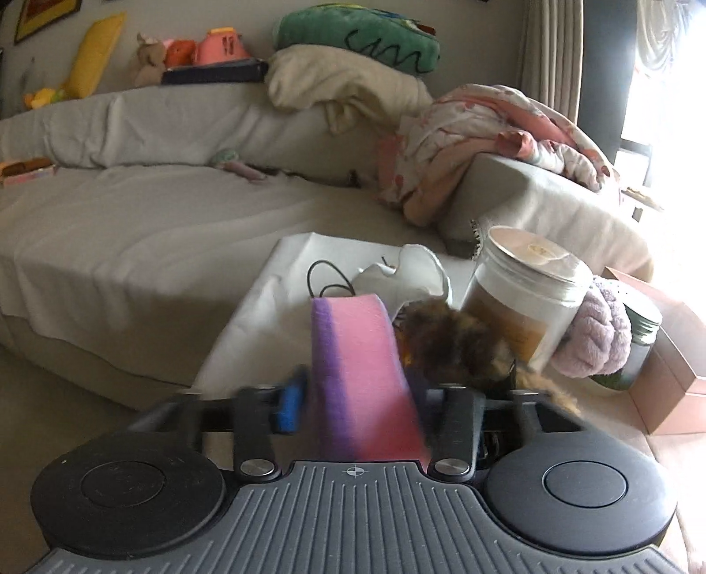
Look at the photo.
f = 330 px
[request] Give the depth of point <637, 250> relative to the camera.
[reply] 34.1 cm
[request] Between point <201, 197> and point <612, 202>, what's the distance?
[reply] 83.2 cm
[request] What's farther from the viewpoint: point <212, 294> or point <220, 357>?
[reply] point <212, 294>
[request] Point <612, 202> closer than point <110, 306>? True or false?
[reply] false
